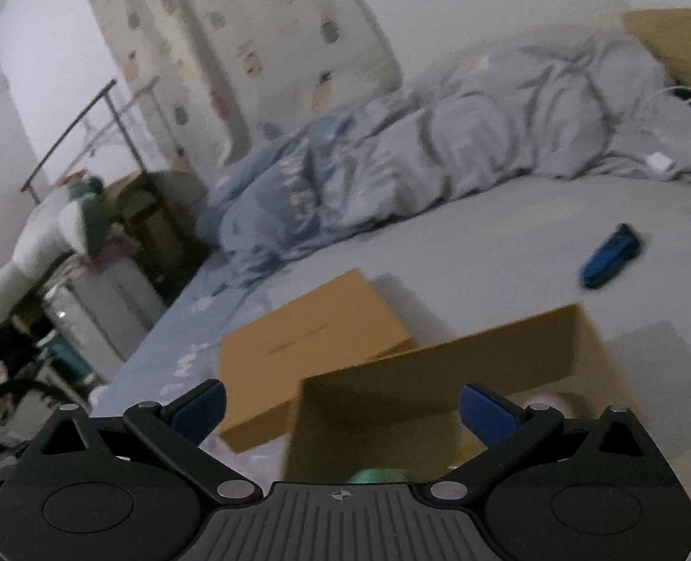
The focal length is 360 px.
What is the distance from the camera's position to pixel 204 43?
47.39 inches

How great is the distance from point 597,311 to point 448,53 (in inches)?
42.67

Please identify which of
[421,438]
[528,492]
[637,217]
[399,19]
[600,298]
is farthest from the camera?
[399,19]

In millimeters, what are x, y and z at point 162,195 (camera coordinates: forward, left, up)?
(1512, 850, 405)

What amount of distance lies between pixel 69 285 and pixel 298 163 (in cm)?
90.8

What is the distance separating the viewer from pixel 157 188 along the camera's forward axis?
147.7cm

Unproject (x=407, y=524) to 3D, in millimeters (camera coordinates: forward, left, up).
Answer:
(46, -10, -37)

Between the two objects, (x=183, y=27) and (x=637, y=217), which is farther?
(x=183, y=27)

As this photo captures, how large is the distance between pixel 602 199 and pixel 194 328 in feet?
3.249

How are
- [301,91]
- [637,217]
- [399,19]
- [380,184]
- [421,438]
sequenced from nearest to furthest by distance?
[421,438]
[637,217]
[380,184]
[399,19]
[301,91]

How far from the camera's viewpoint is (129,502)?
0.044 metres

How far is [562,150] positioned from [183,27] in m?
1.479

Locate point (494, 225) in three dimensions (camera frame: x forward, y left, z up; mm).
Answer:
(687, -300, 114)

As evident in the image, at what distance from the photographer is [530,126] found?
30.43 inches

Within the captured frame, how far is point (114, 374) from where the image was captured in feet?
3.996

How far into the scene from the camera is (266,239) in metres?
0.927

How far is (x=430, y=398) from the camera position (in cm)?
36.8

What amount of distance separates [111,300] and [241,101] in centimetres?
94.5

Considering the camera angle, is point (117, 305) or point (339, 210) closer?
point (339, 210)

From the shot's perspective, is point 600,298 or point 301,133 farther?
point 301,133

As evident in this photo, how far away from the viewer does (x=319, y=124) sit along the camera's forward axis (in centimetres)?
124.4

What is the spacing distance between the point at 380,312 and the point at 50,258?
4.238 ft

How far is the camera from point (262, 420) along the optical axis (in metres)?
0.443
